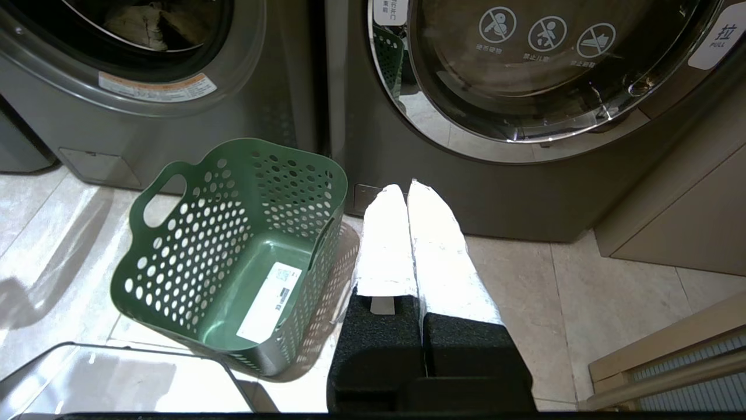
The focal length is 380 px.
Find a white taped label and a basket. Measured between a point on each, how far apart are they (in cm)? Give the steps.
White taped label: at (263, 317), depth: about 85.9 cm
Basket: at (221, 275), depth: about 85.6 cm
Offset in the image plane: about 13.3 cm
Depth offset = 85.9 - 85.6 = 0.3 cm
Distance = sqrt(offset in the image plane^2 + depth offset^2) = sqrt(13.3^2 + 0.3^2) = 13.3 cm
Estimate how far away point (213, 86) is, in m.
0.722
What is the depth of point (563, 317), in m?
0.900
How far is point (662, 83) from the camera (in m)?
0.581
